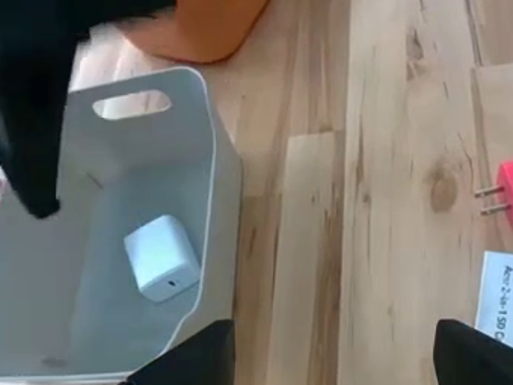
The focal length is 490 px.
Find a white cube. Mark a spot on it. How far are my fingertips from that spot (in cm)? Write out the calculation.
Where the fingertips would meet: at (345, 346), depth ≈ 11.0 cm
White cube: at (162, 257), depth ≈ 32.5 cm
Forward = object depth - fingertip depth = 32.5 - 11.0 = 21.5 cm
Right of the fingertips ≈ -10.2 cm
Down from the fingertips ≈ -2.1 cm
Straight-line distance = √(forward² + right² + down²) = √(21.5² + (-10.2)² + (-2.1)²) = 23.9 cm
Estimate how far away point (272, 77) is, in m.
0.404
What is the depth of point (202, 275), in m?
0.272
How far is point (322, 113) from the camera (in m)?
0.375
